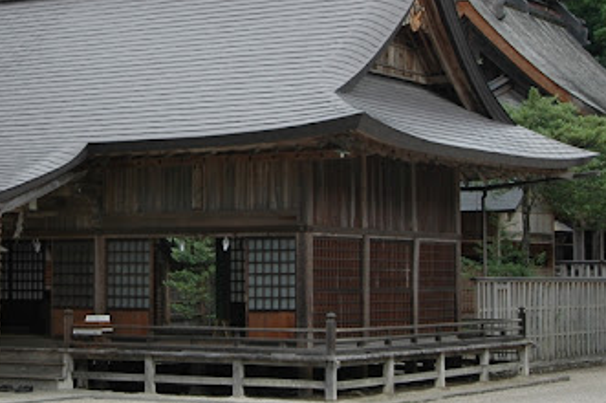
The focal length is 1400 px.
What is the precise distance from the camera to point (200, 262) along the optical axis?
29246 millimetres

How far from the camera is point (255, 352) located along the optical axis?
19391mm

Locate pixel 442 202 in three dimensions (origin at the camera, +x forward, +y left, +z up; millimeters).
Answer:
(23615, -2311, -10)

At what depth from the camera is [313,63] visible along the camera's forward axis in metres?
20.5

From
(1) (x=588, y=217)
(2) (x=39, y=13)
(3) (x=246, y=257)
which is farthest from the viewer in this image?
(1) (x=588, y=217)

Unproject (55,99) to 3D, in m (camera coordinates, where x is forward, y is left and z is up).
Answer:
(21.76, 3.88, 1.59)

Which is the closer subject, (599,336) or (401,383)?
(401,383)

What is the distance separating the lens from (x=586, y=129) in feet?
97.9

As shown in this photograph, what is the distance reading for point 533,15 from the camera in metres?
41.5

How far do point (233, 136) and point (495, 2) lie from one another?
2097 cm

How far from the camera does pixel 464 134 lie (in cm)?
2252

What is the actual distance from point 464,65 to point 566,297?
5220 millimetres

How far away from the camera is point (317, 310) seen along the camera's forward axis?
65.8 ft

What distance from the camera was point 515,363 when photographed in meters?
24.3

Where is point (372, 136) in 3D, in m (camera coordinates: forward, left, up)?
(18.33, -0.90, 0.85)

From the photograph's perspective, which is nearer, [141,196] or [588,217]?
[141,196]

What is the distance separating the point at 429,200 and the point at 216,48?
4362mm

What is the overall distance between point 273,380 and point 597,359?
9686mm

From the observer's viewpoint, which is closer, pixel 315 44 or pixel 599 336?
pixel 315 44

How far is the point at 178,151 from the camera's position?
1941cm

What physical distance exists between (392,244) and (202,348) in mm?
3910

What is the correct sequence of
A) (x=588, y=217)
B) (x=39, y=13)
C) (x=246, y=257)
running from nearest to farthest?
(x=246, y=257), (x=39, y=13), (x=588, y=217)

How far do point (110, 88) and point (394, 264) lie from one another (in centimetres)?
522
